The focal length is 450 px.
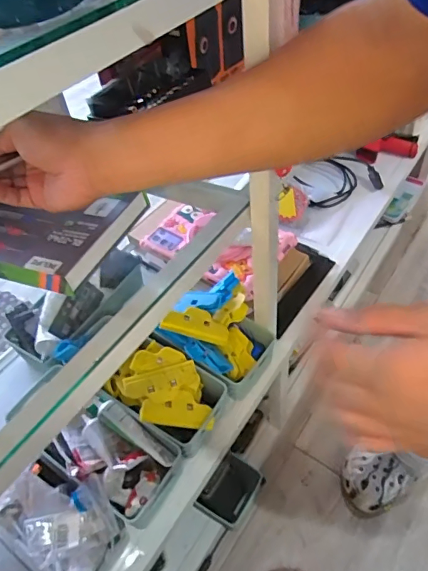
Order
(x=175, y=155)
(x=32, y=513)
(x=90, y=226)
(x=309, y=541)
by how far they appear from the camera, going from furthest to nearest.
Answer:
1. (x=309, y=541)
2. (x=32, y=513)
3. (x=90, y=226)
4. (x=175, y=155)

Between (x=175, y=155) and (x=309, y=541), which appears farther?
(x=309, y=541)

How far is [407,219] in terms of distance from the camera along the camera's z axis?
1.271 m

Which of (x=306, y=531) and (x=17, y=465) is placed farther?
(x=306, y=531)

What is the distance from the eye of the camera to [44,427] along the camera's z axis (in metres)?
0.376

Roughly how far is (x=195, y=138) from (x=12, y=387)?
577mm

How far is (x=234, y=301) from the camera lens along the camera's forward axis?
2.323ft

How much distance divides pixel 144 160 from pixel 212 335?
355 mm

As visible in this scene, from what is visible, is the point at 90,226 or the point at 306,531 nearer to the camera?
the point at 90,226

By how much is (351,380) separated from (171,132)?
22.2cm

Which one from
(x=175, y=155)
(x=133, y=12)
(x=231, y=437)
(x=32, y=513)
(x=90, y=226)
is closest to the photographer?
(x=133, y=12)

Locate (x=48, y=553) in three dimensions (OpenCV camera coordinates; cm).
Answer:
(-18.3, 29.5, 52.7)

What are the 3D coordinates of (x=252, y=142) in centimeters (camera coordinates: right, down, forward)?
(2.9, -10.8, 33.1)

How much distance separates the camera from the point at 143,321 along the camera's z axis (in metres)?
0.435

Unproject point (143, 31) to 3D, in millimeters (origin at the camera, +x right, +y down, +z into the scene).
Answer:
(-46, -166, 283)

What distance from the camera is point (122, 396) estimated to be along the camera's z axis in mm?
634

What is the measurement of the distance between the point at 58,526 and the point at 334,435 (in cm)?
59.2

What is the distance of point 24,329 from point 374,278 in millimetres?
865

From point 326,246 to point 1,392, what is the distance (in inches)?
24.79

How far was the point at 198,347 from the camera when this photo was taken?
0.668 meters

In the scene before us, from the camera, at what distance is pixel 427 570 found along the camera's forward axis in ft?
2.661

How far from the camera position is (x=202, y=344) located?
666mm

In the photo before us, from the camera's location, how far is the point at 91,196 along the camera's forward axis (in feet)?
1.228
